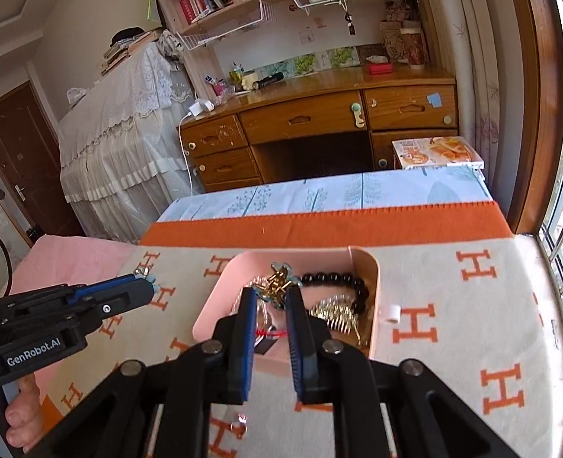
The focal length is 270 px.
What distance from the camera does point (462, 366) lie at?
0.176m

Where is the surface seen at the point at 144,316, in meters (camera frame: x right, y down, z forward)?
(-0.206, 0.134, 0.346)

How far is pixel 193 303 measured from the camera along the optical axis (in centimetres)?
34.1

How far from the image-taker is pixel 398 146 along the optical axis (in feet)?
2.299

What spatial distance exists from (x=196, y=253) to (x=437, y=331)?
0.371m

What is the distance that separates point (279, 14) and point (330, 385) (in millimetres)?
1535

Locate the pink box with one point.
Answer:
(373, 274)

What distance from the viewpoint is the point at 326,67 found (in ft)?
3.974

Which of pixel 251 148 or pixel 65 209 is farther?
pixel 65 209

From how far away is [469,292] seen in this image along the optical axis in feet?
0.742

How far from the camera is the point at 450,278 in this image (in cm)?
24.9

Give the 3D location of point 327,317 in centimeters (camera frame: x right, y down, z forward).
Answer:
(4.6, 8.6, 24.4)

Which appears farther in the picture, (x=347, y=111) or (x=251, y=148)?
(x=251, y=148)

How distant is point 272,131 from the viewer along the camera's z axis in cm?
100.2

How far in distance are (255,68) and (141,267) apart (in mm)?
1319

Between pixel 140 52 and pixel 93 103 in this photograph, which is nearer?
pixel 140 52

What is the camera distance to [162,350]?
0.290 m

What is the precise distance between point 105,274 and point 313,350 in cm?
85.5
